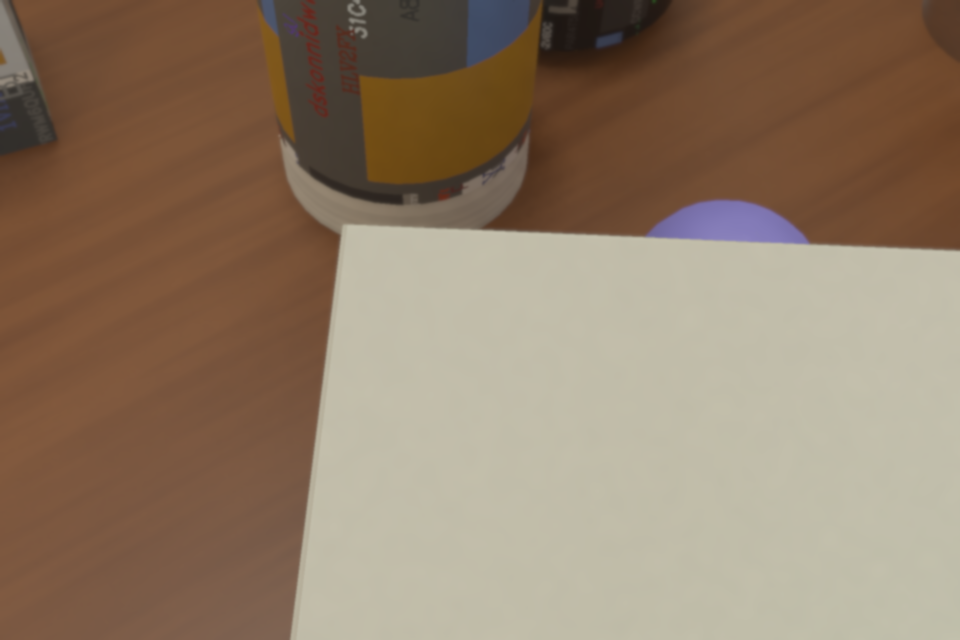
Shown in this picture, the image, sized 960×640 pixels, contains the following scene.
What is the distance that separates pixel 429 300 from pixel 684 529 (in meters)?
0.047

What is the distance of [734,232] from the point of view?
20.7cm

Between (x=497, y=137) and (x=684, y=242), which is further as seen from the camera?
(x=497, y=137)

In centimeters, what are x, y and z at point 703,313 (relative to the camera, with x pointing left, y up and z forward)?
(-3.2, 0.1, 15.9)

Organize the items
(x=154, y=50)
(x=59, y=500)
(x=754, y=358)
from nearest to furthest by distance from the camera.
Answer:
(x=754, y=358), (x=59, y=500), (x=154, y=50)

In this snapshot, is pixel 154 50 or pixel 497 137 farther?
pixel 154 50

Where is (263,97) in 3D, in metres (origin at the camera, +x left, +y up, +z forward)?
(0.053, 0.055, 0.277)

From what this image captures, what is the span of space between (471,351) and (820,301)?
0.166ft

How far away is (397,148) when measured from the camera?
22.5 cm

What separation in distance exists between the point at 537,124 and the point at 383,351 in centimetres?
13.4

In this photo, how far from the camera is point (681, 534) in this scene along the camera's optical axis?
14.1cm

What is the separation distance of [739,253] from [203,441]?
0.378 feet

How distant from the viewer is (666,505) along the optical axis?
14.3 cm

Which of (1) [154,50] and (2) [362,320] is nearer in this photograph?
(2) [362,320]

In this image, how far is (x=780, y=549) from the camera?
0.140 m

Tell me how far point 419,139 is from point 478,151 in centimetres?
1.5

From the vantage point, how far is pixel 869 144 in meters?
0.274

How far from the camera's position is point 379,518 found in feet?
0.462

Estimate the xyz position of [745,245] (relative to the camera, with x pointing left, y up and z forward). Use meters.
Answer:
(-0.039, 0.011, 0.166)

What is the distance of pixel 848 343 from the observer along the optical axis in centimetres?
15.7

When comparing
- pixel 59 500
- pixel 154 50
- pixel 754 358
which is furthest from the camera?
pixel 154 50

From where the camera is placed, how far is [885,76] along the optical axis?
287 mm
